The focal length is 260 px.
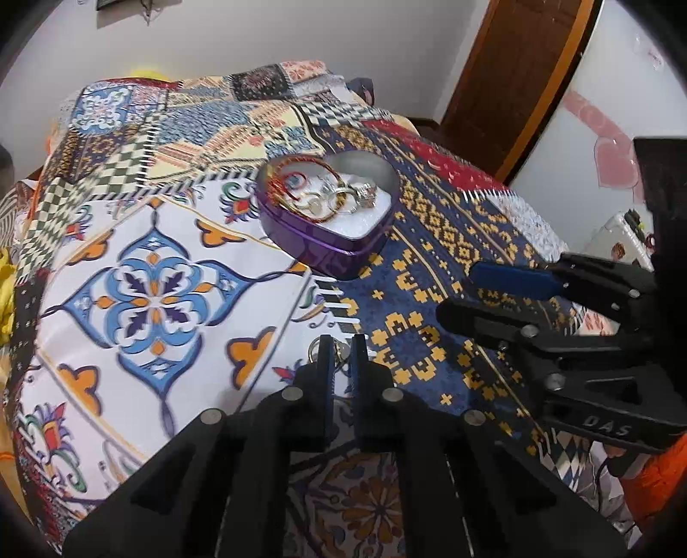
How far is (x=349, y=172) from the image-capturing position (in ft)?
0.623

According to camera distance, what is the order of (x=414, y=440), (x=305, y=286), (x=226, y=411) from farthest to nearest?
(x=305, y=286)
(x=226, y=411)
(x=414, y=440)

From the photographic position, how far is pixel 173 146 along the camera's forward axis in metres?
0.197

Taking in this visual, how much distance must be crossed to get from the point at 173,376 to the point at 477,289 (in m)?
0.184

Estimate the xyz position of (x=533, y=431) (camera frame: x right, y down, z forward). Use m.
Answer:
(0.110, 0.090, 0.104)

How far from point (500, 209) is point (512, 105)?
1726 millimetres

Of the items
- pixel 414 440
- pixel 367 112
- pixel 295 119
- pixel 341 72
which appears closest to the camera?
pixel 414 440

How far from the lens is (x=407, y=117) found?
1.766 metres

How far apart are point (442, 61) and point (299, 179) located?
2075 millimetres

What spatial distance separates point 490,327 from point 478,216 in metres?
0.145

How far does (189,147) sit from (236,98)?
0.446 meters

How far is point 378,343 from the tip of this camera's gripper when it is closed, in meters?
0.020

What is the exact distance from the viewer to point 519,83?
1.070m

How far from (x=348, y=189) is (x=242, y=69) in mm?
1339

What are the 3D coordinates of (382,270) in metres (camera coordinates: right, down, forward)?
(0.024, -0.004, 0.166)

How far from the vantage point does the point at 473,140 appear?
5.272 feet

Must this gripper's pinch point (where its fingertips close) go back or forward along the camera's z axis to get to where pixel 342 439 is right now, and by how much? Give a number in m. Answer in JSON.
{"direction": "back", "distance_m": 0.027}

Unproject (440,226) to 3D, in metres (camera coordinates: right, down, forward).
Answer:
(0.075, -0.039, 0.194)

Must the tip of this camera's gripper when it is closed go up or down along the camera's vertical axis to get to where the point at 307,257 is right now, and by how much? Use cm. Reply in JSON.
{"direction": "up", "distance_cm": 4.6}

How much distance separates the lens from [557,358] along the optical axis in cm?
6.9

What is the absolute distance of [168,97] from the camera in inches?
13.58

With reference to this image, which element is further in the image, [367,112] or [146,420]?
[367,112]

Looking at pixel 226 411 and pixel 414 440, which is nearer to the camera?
pixel 414 440

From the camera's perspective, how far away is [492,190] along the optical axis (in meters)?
0.254

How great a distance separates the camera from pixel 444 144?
182.1 cm

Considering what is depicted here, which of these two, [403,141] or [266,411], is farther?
[403,141]

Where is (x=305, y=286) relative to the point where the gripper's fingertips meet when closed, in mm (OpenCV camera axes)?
(-22, -29, 24)
